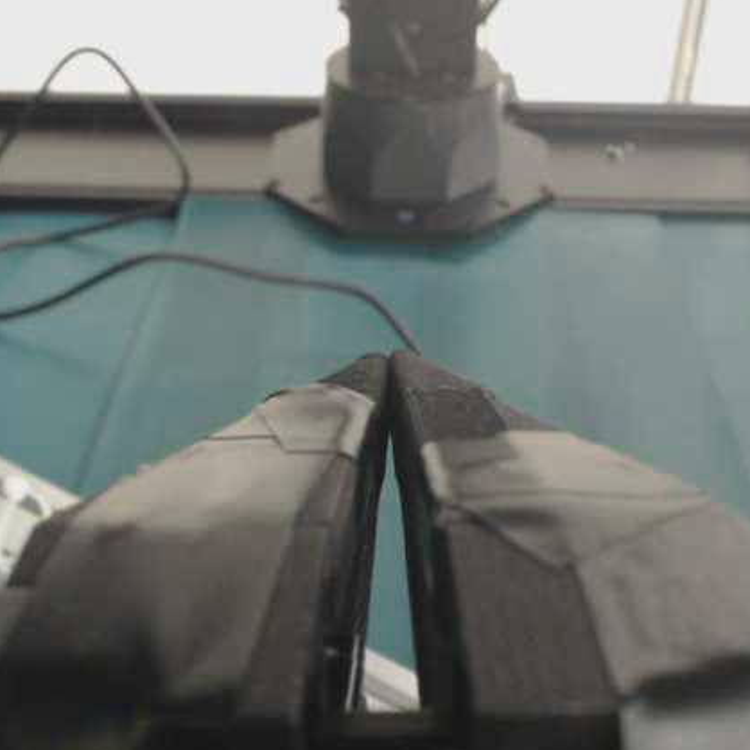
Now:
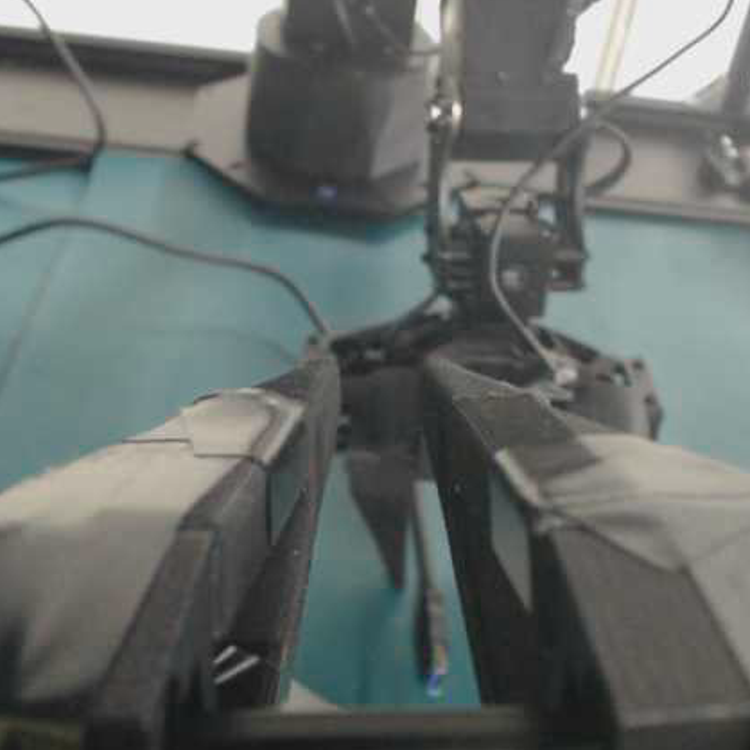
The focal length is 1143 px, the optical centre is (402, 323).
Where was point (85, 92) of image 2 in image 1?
[170, 144]
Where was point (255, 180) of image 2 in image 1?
[335, 211]
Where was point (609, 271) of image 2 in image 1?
[695, 272]
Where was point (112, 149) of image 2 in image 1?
[197, 194]
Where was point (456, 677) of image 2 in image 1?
hidden
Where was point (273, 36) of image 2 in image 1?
[341, 70]
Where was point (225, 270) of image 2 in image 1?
[312, 296]
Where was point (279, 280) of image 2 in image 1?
[365, 302]
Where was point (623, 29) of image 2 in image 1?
[689, 54]
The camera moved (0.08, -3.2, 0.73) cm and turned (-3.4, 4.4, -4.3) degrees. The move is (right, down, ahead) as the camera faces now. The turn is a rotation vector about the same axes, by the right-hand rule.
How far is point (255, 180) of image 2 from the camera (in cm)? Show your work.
In image 1: (335, 211)
Lens distortion: small
Corrected for the turn = (335, 211) rotated by (3.4, -4.4, 4.3) degrees = (257, 133)
Shift in y = 133 − 180 = -47 px
Pixels from centre = 133 − 323 = -190 px
Depth = (focal length × move down − pixels from centre × move ahead) ÷ shift = (1143 × (-3.2) − (-190) × 0.73) ÷ (-47) = (-3657.6 − (-138.7)) ÷ (-47) = -3518.9 ÷ (-47) = 74.9 cm
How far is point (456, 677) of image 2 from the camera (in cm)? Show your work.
In image 1: hidden, so can't triangulate
Depth ≈ 47.7 cm
